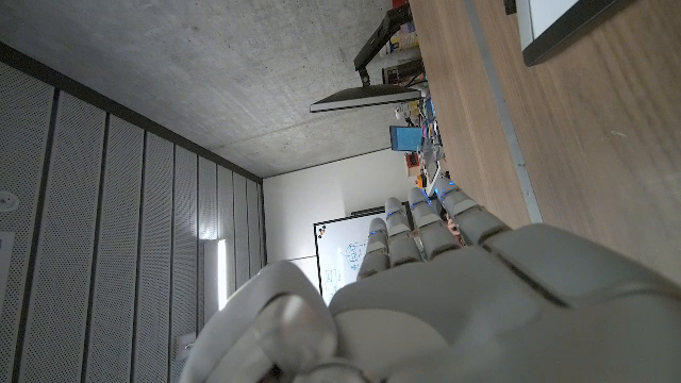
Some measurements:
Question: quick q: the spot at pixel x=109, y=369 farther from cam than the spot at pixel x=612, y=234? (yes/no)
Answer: yes

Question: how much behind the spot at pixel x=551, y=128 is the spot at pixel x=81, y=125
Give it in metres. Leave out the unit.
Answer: 1.001

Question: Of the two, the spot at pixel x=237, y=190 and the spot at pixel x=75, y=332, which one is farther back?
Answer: spot at pixel x=237, y=190

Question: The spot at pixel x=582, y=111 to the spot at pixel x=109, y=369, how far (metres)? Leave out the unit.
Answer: 1.761

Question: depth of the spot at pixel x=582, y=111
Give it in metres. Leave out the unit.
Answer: 0.154

